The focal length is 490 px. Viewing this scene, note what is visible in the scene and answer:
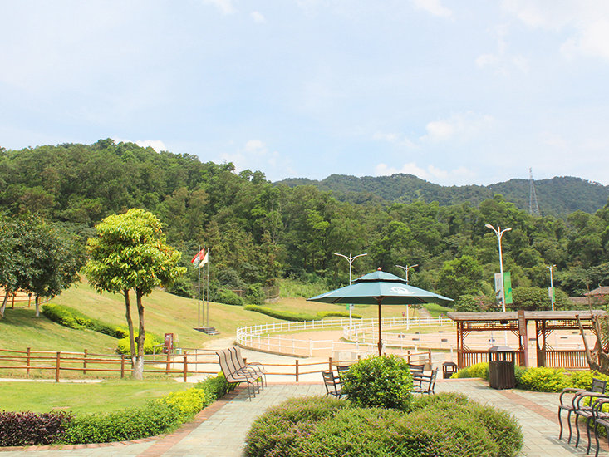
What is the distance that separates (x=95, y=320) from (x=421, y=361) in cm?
2047

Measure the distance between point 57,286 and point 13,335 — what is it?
4.83 m

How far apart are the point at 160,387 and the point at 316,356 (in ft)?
41.2

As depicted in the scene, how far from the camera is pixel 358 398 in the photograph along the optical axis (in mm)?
8319

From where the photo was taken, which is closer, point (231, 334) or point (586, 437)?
point (586, 437)

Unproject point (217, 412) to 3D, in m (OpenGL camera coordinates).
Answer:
(-1.86, -3.94, -10.47)

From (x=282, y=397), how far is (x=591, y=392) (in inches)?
272

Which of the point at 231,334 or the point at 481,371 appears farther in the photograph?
the point at 231,334

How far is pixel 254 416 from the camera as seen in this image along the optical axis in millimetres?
9951

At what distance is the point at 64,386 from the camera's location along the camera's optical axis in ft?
44.2

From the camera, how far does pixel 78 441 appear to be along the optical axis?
27.2 ft

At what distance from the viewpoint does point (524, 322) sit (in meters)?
16.9

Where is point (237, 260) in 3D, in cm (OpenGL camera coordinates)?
(-1005, -480, -7315)

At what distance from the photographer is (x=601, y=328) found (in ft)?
51.8

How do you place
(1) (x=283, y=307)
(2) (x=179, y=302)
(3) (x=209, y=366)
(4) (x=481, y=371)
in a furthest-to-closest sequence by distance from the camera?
(1) (x=283, y=307) > (2) (x=179, y=302) > (3) (x=209, y=366) > (4) (x=481, y=371)

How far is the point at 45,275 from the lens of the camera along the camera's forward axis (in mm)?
26294

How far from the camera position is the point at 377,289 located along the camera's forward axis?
37.9ft

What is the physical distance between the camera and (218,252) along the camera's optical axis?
2811 inches

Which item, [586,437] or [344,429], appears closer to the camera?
[344,429]

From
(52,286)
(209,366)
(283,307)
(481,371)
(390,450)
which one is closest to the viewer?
(390,450)

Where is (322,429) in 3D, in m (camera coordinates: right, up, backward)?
(0.26, -2.79, -6.77)

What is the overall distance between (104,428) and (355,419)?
14.5 feet

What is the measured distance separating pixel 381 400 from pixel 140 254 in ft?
36.3
